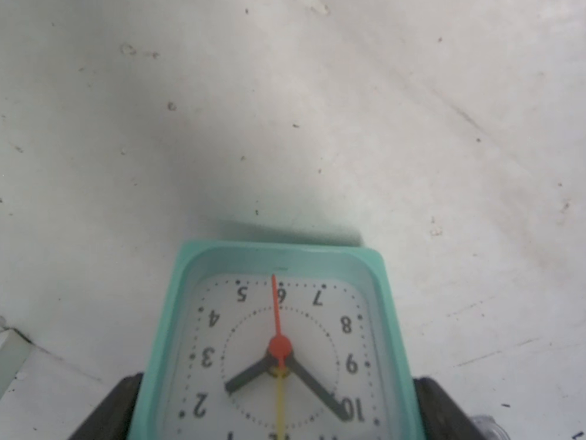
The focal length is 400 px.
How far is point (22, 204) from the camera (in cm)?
13.3
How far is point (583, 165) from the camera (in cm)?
10.7
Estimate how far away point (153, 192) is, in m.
0.125
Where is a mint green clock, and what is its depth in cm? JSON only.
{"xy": [278, 435], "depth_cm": 7.8}
